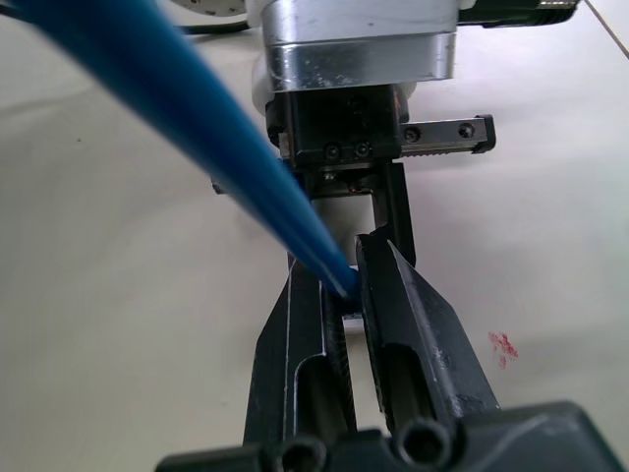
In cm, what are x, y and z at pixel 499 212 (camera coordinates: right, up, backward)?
(9.5, 1.1, -19.3)

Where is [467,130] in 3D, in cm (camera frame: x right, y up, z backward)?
(6.1, 4.0, -14.8)

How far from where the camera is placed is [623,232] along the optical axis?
0.188 metres

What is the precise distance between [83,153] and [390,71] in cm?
19.2

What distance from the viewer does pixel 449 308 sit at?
0.229 ft

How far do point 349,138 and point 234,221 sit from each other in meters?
0.094

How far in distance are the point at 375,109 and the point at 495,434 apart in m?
0.097

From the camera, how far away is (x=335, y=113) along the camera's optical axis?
0.118 m

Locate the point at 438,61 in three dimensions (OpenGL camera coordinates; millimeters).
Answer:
(31, 41, -91)

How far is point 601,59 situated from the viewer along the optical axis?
0.234 m

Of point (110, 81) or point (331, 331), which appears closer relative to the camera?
point (110, 81)

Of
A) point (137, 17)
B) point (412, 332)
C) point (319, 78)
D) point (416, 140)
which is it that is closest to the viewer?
point (137, 17)

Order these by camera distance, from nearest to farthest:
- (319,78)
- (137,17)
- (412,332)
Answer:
1. (137,17)
2. (412,332)
3. (319,78)

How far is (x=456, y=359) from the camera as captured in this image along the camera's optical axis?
61 millimetres

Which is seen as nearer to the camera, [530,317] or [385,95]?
[385,95]

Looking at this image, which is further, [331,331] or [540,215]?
[540,215]

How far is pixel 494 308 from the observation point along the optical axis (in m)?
0.176

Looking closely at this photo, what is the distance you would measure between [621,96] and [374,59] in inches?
8.63

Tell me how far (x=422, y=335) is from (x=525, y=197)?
6.49 inches

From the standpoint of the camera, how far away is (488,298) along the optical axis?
0.582ft

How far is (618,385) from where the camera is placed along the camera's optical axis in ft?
0.545

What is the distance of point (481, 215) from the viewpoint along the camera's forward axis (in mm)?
191

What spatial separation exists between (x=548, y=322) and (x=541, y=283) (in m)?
0.018
